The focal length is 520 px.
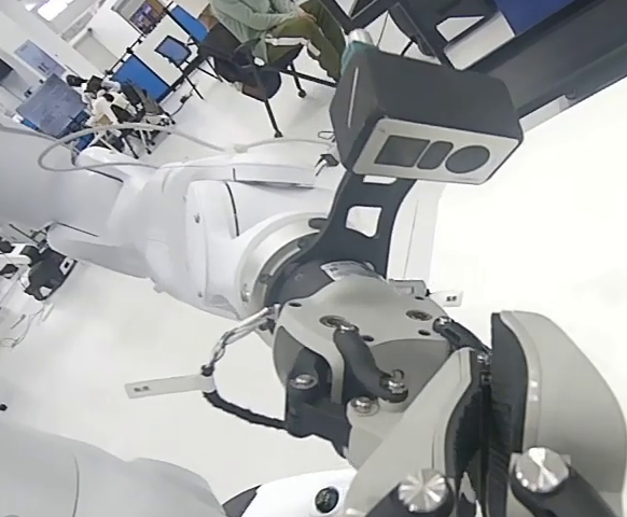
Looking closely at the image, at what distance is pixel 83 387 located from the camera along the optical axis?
3.420m

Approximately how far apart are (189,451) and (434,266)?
1.899 metres

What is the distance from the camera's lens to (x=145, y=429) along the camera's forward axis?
8.334 feet

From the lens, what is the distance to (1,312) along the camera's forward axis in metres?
4.963

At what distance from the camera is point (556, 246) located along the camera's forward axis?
0.411 m

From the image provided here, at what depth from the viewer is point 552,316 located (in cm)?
36.8

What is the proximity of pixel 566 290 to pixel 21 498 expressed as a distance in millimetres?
436

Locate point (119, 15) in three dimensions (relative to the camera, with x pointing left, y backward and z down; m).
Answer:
(1.655, -5.542, -2.151)

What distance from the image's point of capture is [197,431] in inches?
87.00

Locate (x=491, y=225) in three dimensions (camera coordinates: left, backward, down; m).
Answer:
(-0.178, -0.492, -0.036)

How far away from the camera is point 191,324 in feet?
9.518

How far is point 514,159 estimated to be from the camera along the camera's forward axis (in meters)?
0.529

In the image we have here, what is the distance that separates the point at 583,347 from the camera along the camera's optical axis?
1.074 ft

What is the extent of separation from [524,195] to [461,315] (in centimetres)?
13.8

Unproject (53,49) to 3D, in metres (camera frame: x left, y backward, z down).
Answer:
(2.292, -5.745, -1.887)

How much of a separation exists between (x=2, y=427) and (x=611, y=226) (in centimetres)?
50.8
